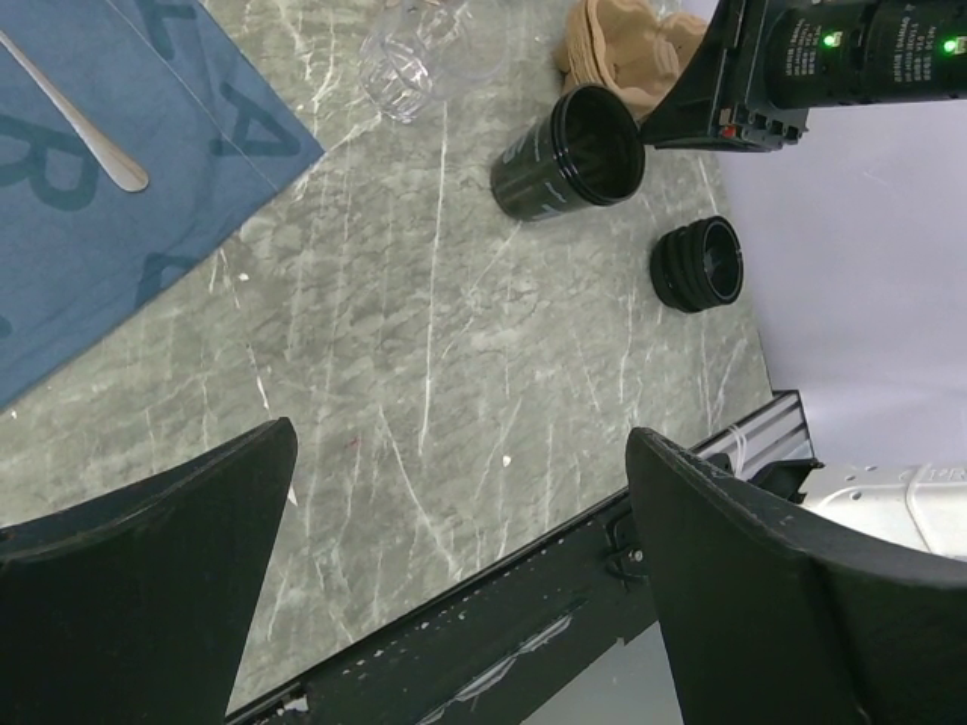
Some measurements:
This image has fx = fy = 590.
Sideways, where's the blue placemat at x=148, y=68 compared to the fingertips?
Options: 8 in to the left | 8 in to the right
8 in to the left
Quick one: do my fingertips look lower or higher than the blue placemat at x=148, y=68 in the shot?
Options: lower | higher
lower
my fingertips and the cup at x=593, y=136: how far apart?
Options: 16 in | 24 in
16 in
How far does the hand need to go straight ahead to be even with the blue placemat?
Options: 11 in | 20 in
11 in
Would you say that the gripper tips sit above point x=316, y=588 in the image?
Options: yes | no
yes
